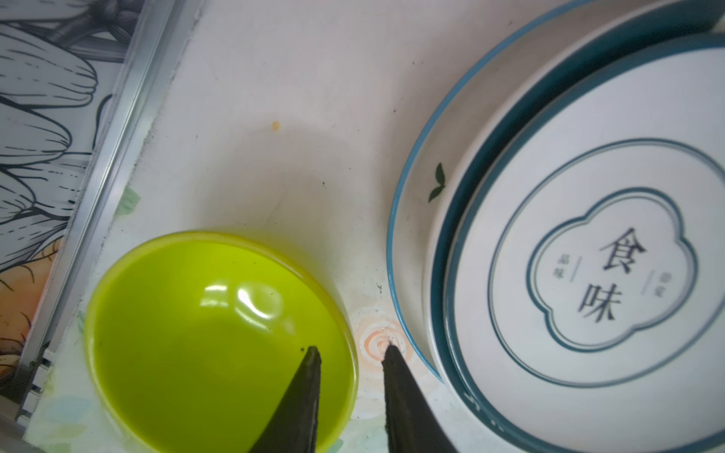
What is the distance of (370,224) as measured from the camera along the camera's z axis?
147mm

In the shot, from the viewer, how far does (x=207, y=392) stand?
0.14 metres

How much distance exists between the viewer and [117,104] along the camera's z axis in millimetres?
182

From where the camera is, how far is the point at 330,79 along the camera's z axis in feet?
0.43

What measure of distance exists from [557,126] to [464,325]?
8.6cm

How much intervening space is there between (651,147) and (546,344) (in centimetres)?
9.4

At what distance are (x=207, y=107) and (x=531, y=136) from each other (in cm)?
15.3

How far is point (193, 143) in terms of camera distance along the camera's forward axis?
0.14m

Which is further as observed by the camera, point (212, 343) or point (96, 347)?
point (212, 343)

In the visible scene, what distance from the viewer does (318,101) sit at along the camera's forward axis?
13.3 cm

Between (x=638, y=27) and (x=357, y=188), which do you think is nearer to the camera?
(x=638, y=27)

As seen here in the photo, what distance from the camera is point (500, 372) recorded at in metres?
0.13

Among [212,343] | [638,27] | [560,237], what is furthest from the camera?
[212,343]

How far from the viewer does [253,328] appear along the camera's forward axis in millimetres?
154

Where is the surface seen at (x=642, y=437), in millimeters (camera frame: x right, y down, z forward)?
(147, 104, 130)

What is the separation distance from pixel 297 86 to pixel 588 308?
179 millimetres

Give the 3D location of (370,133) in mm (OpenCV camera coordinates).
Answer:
(9, -42, 135)

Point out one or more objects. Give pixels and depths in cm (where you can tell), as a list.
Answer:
- lime-green bowl (204, 333): 14.6 cm
- metal wall post (117, 157)
